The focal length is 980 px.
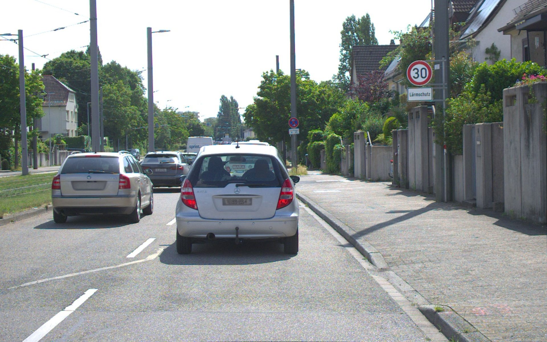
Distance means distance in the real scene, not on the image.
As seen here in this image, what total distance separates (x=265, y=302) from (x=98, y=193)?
9.65 m

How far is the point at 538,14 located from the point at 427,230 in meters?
17.8

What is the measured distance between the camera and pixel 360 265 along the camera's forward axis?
12.8m

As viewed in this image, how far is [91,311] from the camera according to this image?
9201mm

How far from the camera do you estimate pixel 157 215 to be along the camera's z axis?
21.8 m

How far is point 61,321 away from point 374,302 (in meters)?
3.16

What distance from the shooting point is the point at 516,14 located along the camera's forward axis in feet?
131

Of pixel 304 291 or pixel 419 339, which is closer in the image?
pixel 419 339

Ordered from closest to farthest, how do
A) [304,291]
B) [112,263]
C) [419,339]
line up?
[419,339]
[304,291]
[112,263]

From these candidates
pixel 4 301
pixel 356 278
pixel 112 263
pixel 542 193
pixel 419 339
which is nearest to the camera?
pixel 419 339

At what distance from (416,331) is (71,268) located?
5.57m

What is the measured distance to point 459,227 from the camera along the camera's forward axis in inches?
655

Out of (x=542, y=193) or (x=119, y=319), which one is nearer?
(x=119, y=319)

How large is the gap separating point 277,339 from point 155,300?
229cm

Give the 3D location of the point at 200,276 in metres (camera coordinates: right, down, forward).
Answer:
(-0.85, 1.29, 11.69)

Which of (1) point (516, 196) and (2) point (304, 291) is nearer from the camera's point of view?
(2) point (304, 291)

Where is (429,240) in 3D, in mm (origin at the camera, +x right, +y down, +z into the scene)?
(2407, 1107, 14894)

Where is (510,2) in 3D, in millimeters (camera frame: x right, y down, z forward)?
(9859, -6777, 40368)

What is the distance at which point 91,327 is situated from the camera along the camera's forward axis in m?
8.31

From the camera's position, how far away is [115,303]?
9.54 meters

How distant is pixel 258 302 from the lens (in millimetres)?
9773

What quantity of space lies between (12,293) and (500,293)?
16.6 feet

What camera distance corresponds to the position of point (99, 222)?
789 inches
